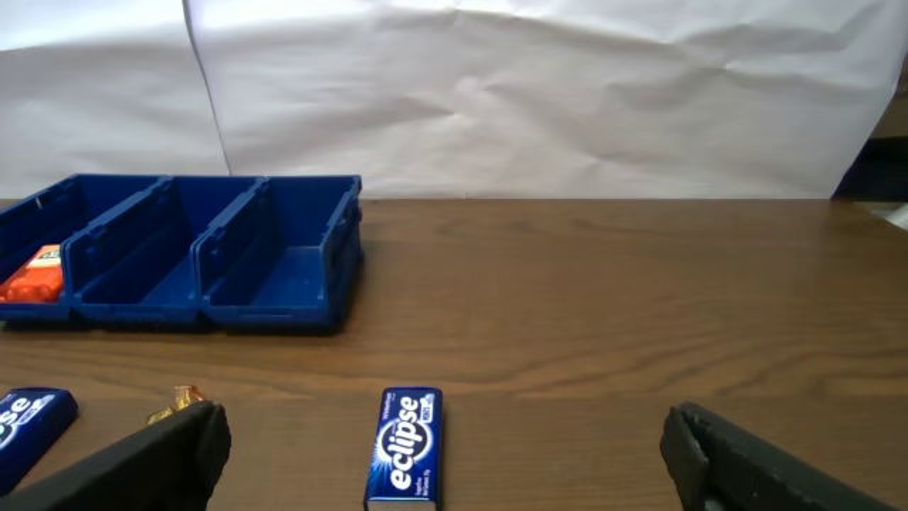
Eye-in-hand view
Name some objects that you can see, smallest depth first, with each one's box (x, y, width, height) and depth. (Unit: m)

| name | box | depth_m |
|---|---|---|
| blue eclipse mint tin | [363, 388, 80, 123] | 0.245 |
| orange candy package | [0, 244, 64, 58] | 0.372 |
| blue plastic bin | [62, 176, 193, 148] | 0.409 |
| blue plastic bin | [0, 175, 160, 146] | 0.430 |
| blue plastic bin | [196, 176, 166, 152] | 0.490 |

